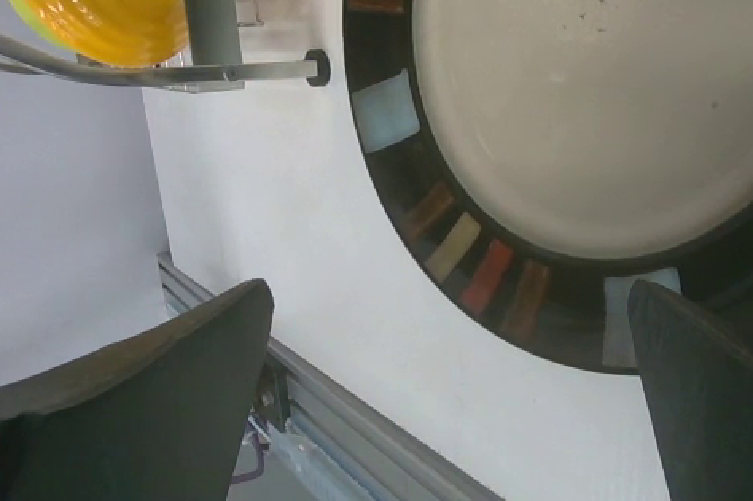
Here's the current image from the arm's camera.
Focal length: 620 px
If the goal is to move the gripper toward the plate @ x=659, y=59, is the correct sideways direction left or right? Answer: right
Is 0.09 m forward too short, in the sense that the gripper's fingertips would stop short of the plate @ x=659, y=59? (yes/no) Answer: no
